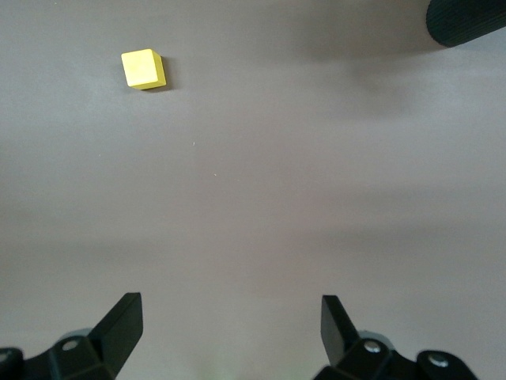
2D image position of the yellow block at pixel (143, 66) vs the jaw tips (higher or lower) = Higher
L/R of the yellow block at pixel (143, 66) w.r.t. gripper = Left
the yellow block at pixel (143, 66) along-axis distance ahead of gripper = 34 centimetres
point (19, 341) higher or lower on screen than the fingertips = Lower
